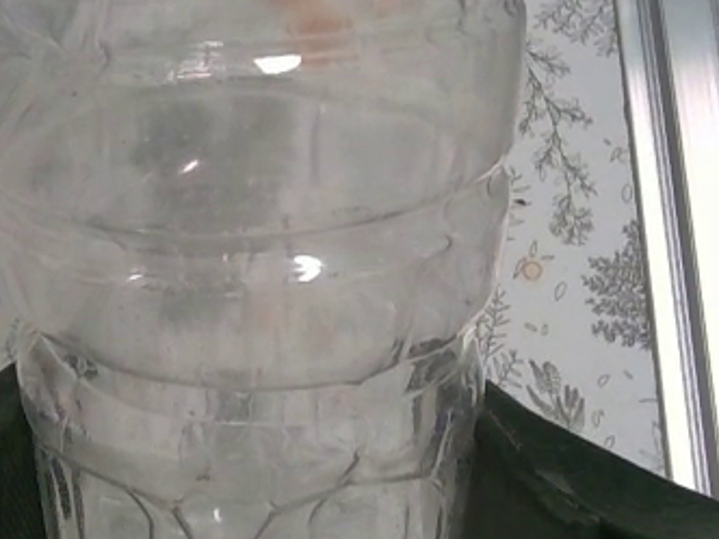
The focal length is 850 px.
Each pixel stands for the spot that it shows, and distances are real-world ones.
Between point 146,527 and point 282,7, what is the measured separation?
0.060 metres

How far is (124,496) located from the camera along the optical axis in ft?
0.310

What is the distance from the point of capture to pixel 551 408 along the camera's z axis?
36.3 centimetres

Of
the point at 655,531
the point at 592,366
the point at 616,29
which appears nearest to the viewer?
the point at 655,531

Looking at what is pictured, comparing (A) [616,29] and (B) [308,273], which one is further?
(A) [616,29]

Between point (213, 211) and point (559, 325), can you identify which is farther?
point (559, 325)

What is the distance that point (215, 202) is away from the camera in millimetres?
84

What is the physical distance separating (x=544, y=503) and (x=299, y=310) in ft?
0.099

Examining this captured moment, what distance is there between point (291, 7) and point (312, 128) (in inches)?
0.49

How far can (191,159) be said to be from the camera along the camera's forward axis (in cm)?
8.4

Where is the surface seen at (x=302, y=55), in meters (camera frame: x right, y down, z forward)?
(-0.006, -0.022, 0.086)

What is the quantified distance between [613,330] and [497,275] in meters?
0.052

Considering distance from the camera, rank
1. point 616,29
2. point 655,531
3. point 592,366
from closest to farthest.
point 655,531 → point 592,366 → point 616,29

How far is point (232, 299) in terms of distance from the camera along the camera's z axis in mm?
86

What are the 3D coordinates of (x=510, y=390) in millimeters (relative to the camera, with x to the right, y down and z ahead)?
(61, 50, 366)

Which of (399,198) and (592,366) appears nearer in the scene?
(399,198)

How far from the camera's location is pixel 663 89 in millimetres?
388

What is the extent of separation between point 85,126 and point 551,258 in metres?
0.312

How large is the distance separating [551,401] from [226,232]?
29.9 centimetres

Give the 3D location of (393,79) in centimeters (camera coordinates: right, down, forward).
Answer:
(0.3, -2.0, 8.9)

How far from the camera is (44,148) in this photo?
0.086 metres

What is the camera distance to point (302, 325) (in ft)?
0.294

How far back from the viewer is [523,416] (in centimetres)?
10.7
